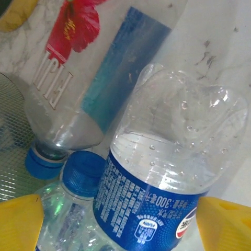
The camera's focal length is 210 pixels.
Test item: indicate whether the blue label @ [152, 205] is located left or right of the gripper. right
